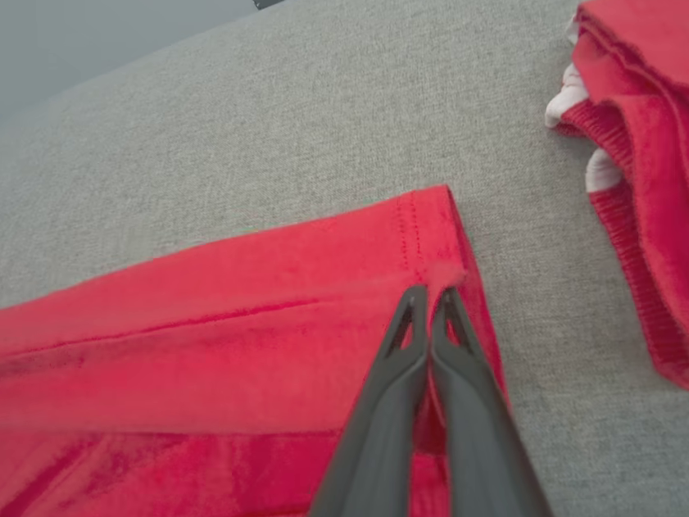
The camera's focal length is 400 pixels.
So how far away from us is pixel x=214, y=37 in this picture? In inches, please. Round it. Number only.
Answer:
12
Does pixel x=441, y=193 sit beyond the 2 inches mark from the camera? (Y/N)
Answer:
Y
What depth would a depth sensor at the camera report for pixel x=221, y=206? In inches, please. Round it. Number only.
Answer:
8
